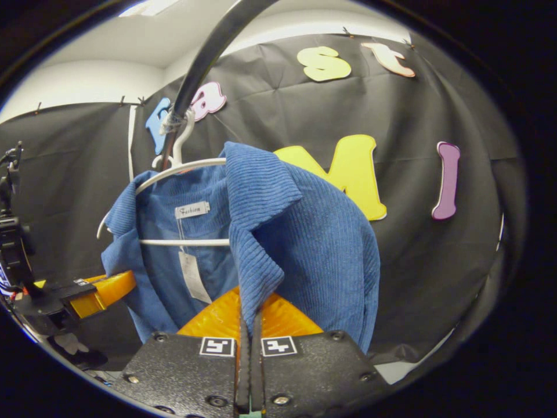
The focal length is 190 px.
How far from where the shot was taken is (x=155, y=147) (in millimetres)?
771

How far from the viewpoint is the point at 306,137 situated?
55.5 cm

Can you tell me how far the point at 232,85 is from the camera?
62.1cm

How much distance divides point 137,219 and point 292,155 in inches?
18.89

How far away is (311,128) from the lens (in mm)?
550

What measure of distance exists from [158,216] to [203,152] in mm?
543

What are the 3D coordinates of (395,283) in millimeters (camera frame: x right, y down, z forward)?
(423, 281, 511)

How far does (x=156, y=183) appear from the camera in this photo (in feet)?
0.67

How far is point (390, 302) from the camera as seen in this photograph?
0.52 meters

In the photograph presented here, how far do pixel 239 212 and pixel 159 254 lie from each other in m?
0.18

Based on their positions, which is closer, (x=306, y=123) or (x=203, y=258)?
(x=203, y=258)

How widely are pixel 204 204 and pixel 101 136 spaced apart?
3.562 feet

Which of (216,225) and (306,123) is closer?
(216,225)

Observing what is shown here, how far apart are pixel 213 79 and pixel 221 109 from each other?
0.24 meters

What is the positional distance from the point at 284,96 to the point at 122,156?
92.7 centimetres

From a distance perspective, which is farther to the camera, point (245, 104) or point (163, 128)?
point (245, 104)

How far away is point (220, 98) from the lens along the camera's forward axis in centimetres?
63.9

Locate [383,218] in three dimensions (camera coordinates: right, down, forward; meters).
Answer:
(0.320, 0.030, 0.502)

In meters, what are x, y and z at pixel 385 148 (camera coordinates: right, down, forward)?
(0.340, -0.208, 0.484)

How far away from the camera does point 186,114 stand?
0.17 m

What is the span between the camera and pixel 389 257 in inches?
19.92
